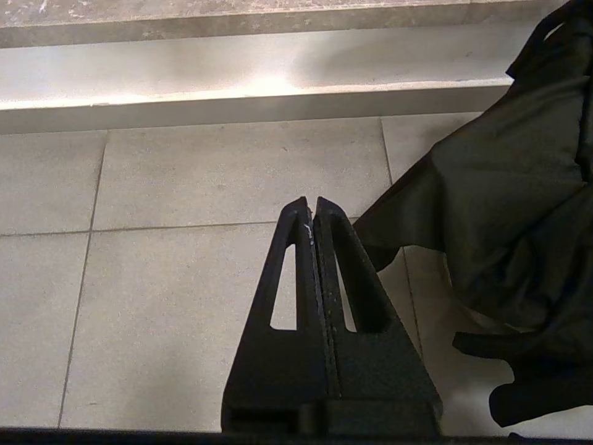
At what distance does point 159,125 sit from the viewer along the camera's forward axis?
2.766 ft

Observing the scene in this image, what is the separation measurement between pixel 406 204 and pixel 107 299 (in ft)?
1.831

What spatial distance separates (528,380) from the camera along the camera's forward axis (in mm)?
448

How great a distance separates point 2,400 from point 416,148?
0.884 meters

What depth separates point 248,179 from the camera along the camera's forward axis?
80.8 centimetres

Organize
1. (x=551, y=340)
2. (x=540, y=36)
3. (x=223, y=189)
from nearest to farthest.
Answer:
(x=551, y=340), (x=540, y=36), (x=223, y=189)

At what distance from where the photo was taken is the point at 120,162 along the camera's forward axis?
0.812 metres

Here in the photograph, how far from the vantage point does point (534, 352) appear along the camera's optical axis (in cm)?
40.9

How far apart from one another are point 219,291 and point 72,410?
0.306 m

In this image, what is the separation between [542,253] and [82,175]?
0.791 meters

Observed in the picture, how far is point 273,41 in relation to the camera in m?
0.707

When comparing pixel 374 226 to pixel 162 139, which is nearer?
pixel 374 226

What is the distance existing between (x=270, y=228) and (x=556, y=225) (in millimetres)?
482

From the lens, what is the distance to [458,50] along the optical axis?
0.756 metres

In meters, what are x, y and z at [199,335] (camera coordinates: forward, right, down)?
(0.691, -0.168, 0.194)

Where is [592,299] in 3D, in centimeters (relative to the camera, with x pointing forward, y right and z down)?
(36.6, 25.9, 6.8)

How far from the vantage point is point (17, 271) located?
72.3cm

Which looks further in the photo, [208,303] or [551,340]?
[208,303]

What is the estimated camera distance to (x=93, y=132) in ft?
2.744

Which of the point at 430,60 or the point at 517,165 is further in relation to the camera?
the point at 430,60

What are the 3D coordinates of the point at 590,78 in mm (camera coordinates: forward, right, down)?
(434, 304, -150)

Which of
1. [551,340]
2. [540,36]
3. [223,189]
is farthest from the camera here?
[223,189]

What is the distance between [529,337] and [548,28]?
42.0 centimetres
